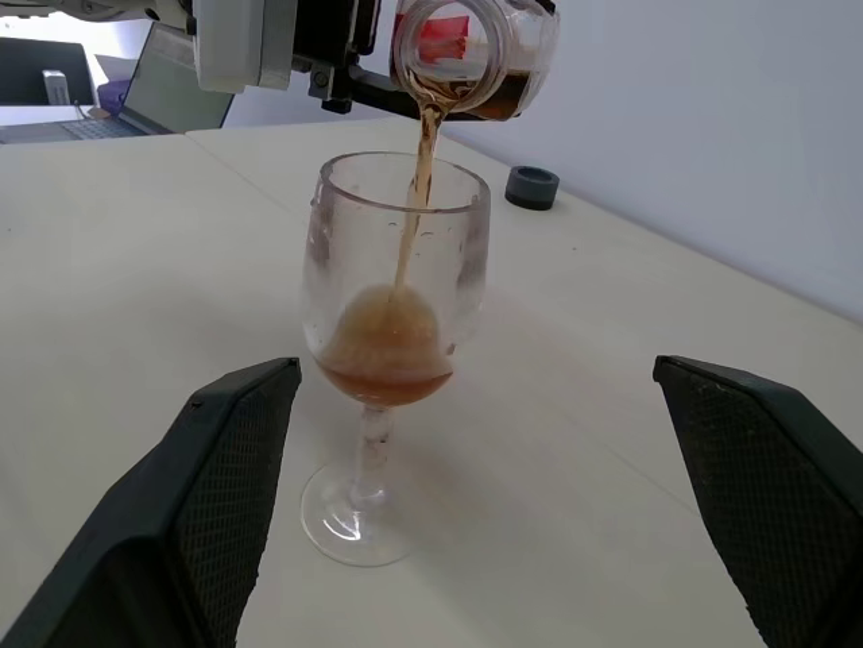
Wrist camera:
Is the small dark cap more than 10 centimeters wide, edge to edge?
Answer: No.
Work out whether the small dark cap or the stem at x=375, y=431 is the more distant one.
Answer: The small dark cap.
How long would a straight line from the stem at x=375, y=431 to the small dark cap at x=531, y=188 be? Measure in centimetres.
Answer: About 48.8 centimeters.
